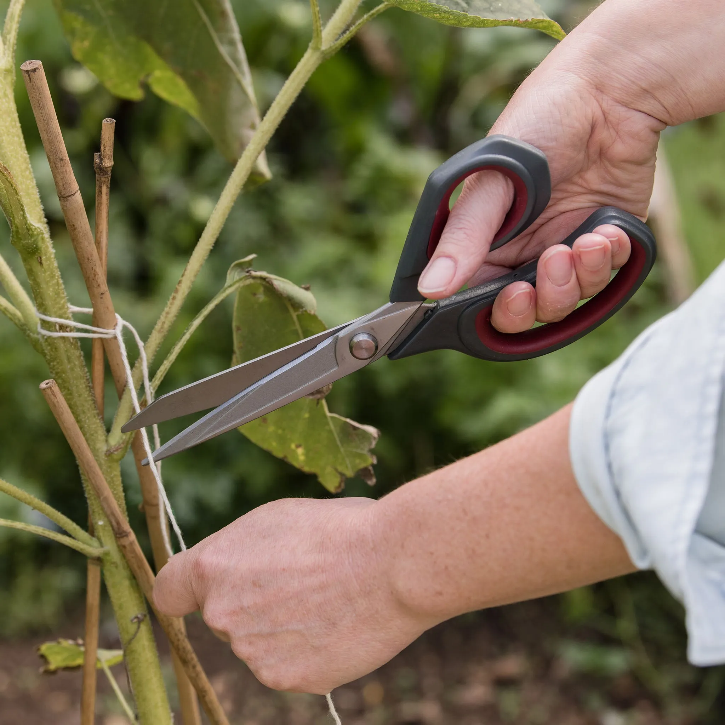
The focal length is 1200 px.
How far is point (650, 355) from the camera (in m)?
0.39
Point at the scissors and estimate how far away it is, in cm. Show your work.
Pixel: (412, 309)
Opposite edges: (122, 429), (626, 212)
Size in pixels = √((626 − 122)² + (429 − 212)²) = 549 px
Physical size ≈ 23.0 cm
Depth = focal length × physical size ÷ size in pixels = 1200 × 23.0 ÷ 549 = 50.3 cm
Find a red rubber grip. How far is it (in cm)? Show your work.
Pixel: (571, 320)
Opposite edges: (491, 349), (644, 267)
Size in pixels = √((644 − 491)² + (349 − 267)²) = 174 px
Physical size ≈ 7.6 cm
Depth = focal length × physical size ÷ size in pixels = 1200 × 7.6 ÷ 174 = 52.4 cm
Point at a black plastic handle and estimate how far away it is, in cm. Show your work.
Pixel: (543, 339)
Opposite edges: (393, 359), (656, 252)
Size in pixels = √((656 − 393)² + (359 − 252)²) = 284 px
Physical size ≈ 12.3 cm
Depth = focal length × physical size ÷ size in pixels = 1200 × 12.3 ÷ 284 = 52.0 cm
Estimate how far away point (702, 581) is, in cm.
38.0
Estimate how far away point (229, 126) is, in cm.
55.3
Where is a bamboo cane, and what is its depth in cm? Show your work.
Pixel: (72, 211)
Opposite edges: (29, 60), (122, 390)
Size in pixels = √((122 − 29)² + (390 − 60)²) = 343 px
Physical size ≈ 12.8 cm
Depth = focal length × physical size ÷ size in pixels = 1200 × 12.8 ÷ 343 = 44.8 cm
